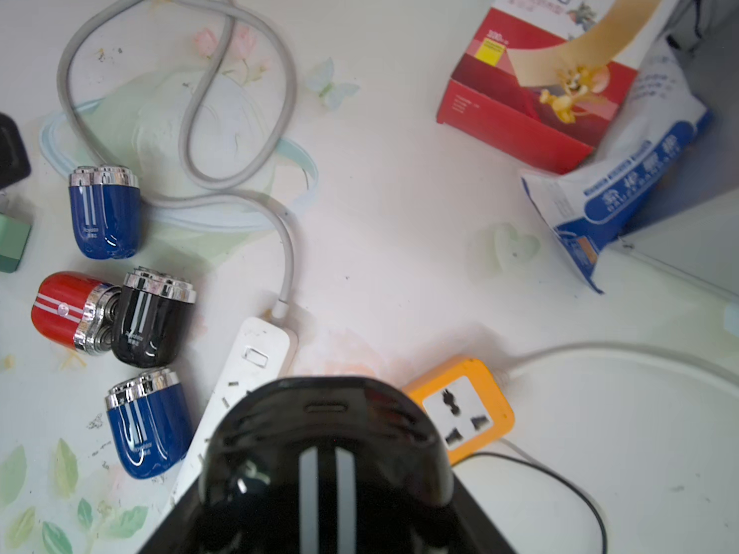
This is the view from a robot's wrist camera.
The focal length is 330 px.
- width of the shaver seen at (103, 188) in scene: 5.3 cm
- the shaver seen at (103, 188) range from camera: 26.0 cm
